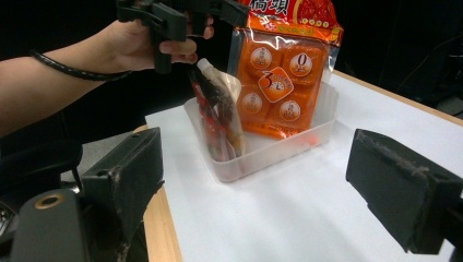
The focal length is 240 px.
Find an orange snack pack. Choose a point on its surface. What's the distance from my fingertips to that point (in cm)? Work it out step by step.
Where the fingertips would meet: at (249, 144), depth ≈ 11.2 cm
Orange snack pack: at (286, 44), depth ≈ 39.6 cm
Forward = object depth - fingertip depth = 39.6 - 11.2 = 28.4 cm
Right of the fingertips ≈ 8.4 cm
Down from the fingertips ≈ -15.1 cm
Total distance = √(forward² + right² + down²) = √(28.4² + 8.4² + (-15.1)²) = 33.2 cm
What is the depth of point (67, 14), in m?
1.03
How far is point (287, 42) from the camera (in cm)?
39.6
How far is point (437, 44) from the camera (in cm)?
120.4
